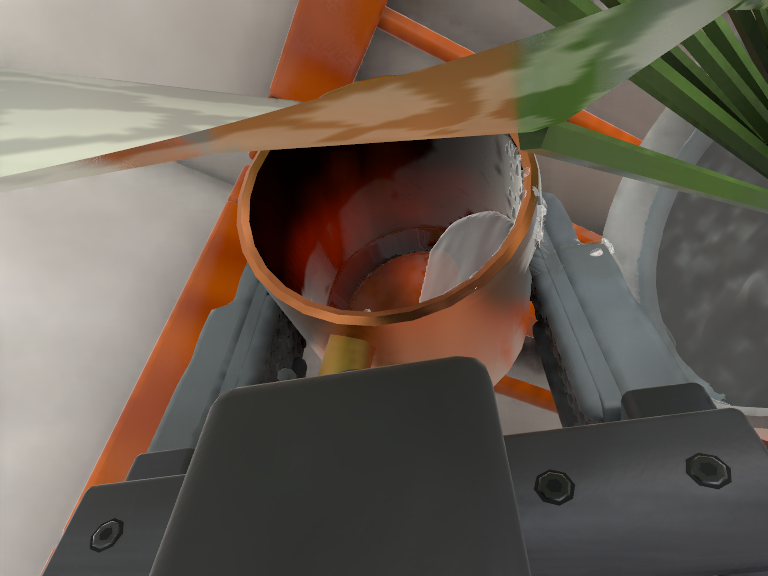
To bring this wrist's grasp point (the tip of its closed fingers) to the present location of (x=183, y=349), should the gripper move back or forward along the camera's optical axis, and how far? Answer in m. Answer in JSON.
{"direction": "forward", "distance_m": 0.039}

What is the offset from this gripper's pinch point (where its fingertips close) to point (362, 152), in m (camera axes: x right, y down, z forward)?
(-0.013, -0.030, -0.005)

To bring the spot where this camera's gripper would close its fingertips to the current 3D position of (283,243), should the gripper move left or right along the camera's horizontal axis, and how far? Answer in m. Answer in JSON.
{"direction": "left", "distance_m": 0.034}

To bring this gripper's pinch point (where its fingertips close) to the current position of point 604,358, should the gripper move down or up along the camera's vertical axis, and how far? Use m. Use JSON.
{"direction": "down", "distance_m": 0.021}

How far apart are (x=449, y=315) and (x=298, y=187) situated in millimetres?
64

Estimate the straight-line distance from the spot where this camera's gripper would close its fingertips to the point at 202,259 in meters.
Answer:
0.118

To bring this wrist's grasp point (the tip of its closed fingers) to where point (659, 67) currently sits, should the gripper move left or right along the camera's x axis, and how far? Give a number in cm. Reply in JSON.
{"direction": "right", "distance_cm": 3.7}

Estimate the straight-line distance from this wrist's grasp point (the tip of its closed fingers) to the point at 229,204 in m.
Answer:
0.150

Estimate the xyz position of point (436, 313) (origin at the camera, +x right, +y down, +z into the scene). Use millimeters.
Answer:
(10, 5, 102)

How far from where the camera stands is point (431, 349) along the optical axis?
0.383 ft

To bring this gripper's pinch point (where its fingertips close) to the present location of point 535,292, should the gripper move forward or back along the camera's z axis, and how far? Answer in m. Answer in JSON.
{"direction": "back", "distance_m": 0.022}

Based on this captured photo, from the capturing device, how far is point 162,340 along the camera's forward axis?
0.196 meters

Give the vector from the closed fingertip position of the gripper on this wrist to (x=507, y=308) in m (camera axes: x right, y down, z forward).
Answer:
(0.022, 0.014, -0.036)

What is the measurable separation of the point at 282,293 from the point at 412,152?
0.068 meters

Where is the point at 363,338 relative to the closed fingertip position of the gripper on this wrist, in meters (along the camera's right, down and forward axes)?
(-0.011, 0.019, -0.048)

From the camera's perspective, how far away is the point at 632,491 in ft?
0.204

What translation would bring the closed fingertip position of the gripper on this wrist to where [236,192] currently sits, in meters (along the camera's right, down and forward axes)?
(-0.086, -0.042, 0.125)

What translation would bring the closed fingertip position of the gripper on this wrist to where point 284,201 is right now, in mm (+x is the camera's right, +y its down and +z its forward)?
(-34, -14, -16)

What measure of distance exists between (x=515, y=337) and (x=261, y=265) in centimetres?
7.4

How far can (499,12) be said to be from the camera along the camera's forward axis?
0.997ft
